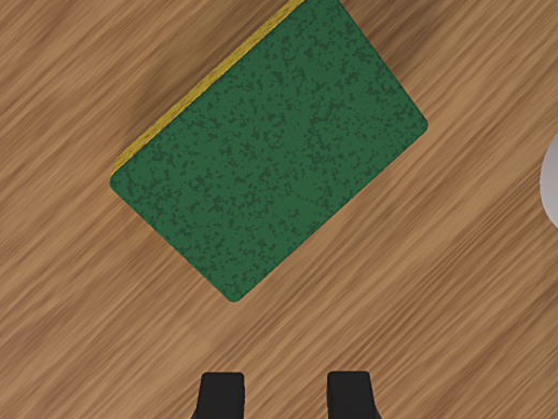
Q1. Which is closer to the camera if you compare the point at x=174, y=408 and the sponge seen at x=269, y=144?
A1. sponge seen at x=269, y=144

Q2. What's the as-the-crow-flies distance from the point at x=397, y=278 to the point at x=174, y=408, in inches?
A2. 4.6

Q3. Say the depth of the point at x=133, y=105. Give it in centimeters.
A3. 21.6

